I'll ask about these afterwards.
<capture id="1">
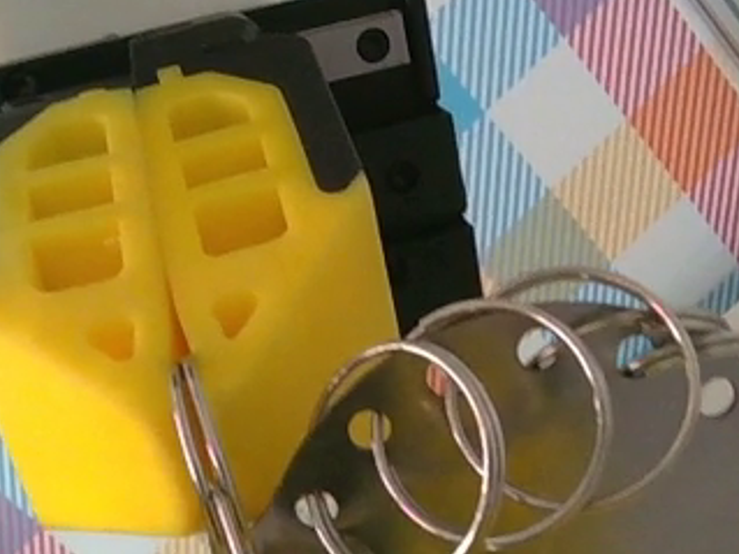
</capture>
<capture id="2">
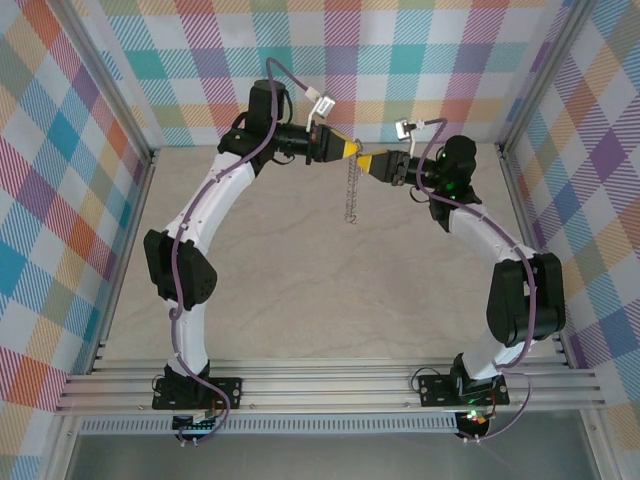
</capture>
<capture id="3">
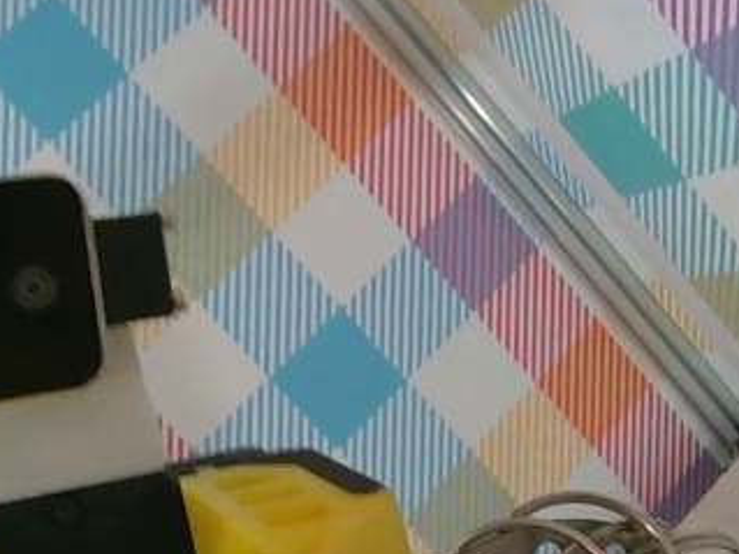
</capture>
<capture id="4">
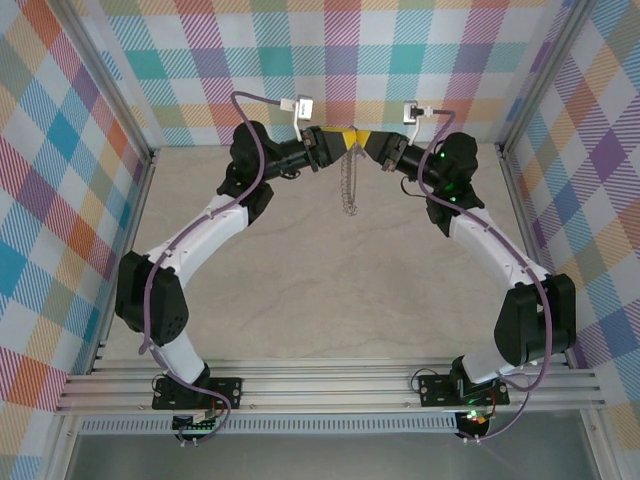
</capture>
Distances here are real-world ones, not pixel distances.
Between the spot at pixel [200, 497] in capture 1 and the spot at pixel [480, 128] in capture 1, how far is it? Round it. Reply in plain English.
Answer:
The Euclidean distance from the spot at pixel [480, 128] in capture 1 to the spot at pixel [200, 497] in capture 1 measures 0.71 m.
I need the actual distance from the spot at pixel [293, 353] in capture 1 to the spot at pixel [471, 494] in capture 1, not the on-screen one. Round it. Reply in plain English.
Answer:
The direct distance between the spot at pixel [293, 353] in capture 1 and the spot at pixel [471, 494] in capture 1 works out to 0.02 m.
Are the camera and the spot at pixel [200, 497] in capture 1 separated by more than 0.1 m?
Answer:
no
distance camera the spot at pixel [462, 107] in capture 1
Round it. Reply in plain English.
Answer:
The camera is separated from the spot at pixel [462, 107] in capture 1 by 0.77 m.
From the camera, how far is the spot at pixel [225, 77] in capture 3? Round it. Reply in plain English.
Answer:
The camera depth at the spot at pixel [225, 77] in capture 3 is 0.78 m.
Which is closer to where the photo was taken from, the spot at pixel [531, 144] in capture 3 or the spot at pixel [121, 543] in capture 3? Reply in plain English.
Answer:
Of the spot at pixel [531, 144] in capture 3 and the spot at pixel [121, 543] in capture 3, the camera is closer to the spot at pixel [121, 543] in capture 3.
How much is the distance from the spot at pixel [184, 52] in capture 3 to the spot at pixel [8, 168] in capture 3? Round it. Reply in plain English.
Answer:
The estimated distance from the spot at pixel [8, 168] in capture 3 to the spot at pixel [184, 52] in capture 3 is 0.17 m.
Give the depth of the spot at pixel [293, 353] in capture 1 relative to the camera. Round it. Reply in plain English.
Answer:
From where the picture was taken, the spot at pixel [293, 353] in capture 1 is about 0.09 m away.
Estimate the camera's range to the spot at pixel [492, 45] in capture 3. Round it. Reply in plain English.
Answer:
The spot at pixel [492, 45] in capture 3 appears at a camera distance of 0.75 m.
